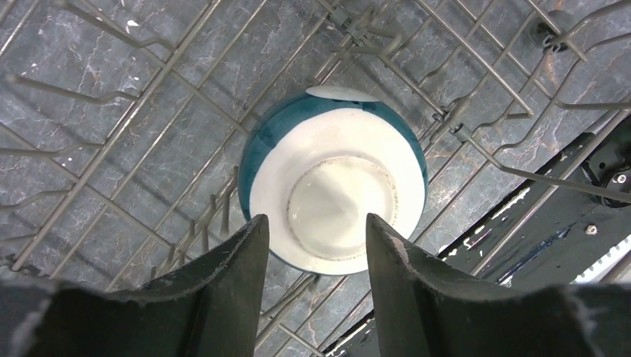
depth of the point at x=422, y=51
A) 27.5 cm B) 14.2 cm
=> A
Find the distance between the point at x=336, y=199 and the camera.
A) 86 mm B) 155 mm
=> B
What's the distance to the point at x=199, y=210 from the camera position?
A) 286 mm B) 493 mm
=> A
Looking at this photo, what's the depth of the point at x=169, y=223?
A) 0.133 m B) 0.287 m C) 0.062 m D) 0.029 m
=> B
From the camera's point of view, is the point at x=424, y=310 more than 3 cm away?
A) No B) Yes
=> B
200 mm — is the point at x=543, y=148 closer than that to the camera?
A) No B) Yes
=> A
